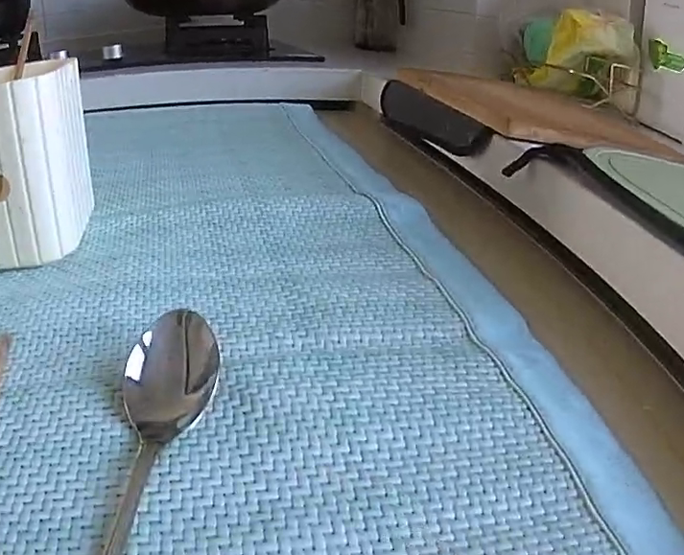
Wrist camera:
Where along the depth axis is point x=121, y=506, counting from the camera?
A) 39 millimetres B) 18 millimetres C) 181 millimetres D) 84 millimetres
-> C
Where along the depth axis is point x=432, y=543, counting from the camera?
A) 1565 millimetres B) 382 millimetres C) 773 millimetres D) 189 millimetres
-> D
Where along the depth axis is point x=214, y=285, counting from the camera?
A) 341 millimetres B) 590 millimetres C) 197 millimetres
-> A
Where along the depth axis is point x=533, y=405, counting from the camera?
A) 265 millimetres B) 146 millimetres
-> A
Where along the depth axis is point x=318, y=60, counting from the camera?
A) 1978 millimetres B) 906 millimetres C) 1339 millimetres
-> B
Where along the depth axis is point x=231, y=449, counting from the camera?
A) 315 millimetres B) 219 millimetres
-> B
